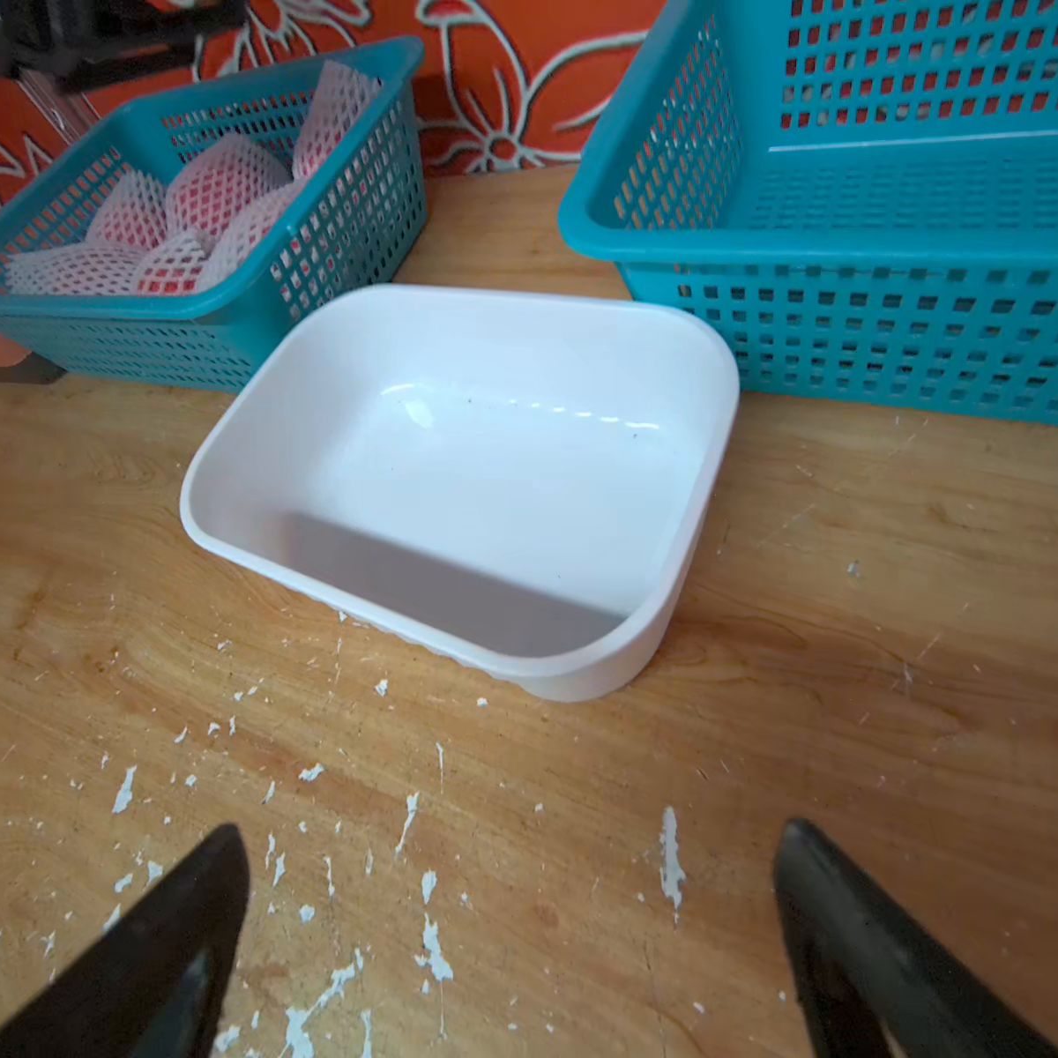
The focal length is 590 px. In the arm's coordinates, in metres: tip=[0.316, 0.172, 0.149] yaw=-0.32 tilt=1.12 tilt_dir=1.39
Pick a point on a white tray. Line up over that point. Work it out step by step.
White tray: at (458, 465)
Where the gripper would land: (631, 924)
Gap right in the picture ≈ -0.073 m
Gap up in the picture ≈ 0.205 m
Picture right, in the arm's axes = (cos(yaw), sin(yaw)) = (cos(-0.32), sin(-0.32)) = (0.949, -0.315)
Picture up, in the arm's axes = (-sin(yaw), cos(yaw)) = (0.315, 0.949)
Move = gap right * picture right + gap up * picture up = -0.073 * (0.949, -0.315) + 0.205 * (0.315, 0.949) = (-0.005, 0.218) m
Goal = tip + move = (0.316, 0.172) + (-0.005, 0.218) = (0.311, 0.390) m
Distance to move = sqrt((-0.005)^2 + 0.218^2) = 0.218 m
Already lined up (within 0.02 m)? 0.218 >= 0.02, so no
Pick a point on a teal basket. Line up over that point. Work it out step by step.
Teal basket: at (1040, 211)
Where the gripper would land: (631, 924)
Gap right in the picture ≈ 0.246 m
Gap up in the picture ≈ 0.287 m
Picture right, in the arm's axes = (cos(yaw), sin(yaw)) = (cos(-0.32), sin(-0.32)) = (0.949, -0.315)
Picture up, in the arm's axes = (-sin(yaw), cos(yaw)) = (0.315, 0.949)
Move = gap right * picture right + gap up * picture up = 0.246 * (0.949, -0.315) + 0.287 * (0.315, 0.949) = (0.324, 0.195) m
Goal = tip + move = (0.316, 0.172) + (0.324, 0.195) = (0.640, 0.367) m
Distance to move = sqrt(0.324^2 + 0.195^2) = 0.378 m
Already lined up (within 0.02 m)? 0.378 >= 0.02, so no
